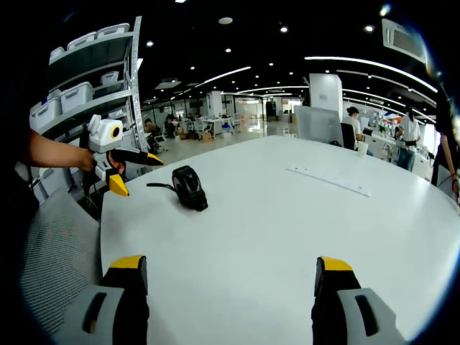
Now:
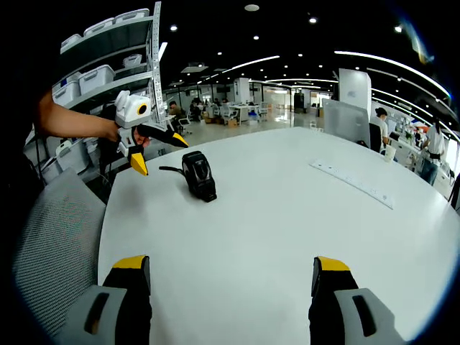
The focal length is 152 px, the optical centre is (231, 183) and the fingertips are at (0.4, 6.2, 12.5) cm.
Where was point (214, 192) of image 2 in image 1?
[205, 202]
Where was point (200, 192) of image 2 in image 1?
[193, 203]
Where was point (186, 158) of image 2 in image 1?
[176, 173]
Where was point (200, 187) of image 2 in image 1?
[192, 198]
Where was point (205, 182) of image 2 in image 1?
[196, 193]
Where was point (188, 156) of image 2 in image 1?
[178, 171]
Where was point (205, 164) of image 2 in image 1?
[195, 176]
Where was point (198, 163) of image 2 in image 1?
[189, 176]
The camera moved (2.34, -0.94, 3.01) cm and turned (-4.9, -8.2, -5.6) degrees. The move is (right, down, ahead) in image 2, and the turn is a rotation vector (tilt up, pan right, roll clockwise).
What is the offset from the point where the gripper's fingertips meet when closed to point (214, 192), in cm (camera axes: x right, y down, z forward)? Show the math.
Match in image 1: (205, 202)
Lens distortion: small
Corrected for the turn = (205, 202) rotated by (4.9, 8.2, 5.6) degrees = (226, 187)
Disparity in x = 226 - 214 = 12 px
Pixels from centre = 226 - 231 = -5 px
Depth = (focal length * move right - pixels from centre * move ahead) / disparity = (152 * 2.34 - (-5) * 3.01) / 12 = (355.68 - (-15.05)) / 12 = 370.73 / 12 = 30.9 cm
Right of the camera = (x - centre x) * depth / focal length = (214 - 231) * 30.9 / 152 = -3.5 cm
Down from the camera = (y - centre y) * depth / focal length = (192 - 183) * 30.9 / 152 = 1.8 cm
Offset = (right, down, depth) - fingertips = (-3.5, 1.8, 30.9) - (0.4, 6.2, 12.5) = (-3.9, -4.4, 18.4) cm
Is that point where the fingertips would close? no
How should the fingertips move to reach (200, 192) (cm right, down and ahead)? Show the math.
Match in image 1: (193, 203)
Lens distortion: too large to triangulate
Depth ≈ 30.3 cm
Right of the camera ≈ -6.3 cm
Down from the camera ≈ 2.0 cm
Offset = (right, down, depth) - fingertips = (-6.3, 2.0, 30.3) - (0.4, 6.2, 12.5) = (-6.7, -4.2, 17.8) cm
Is that point where the fingertips would close? no
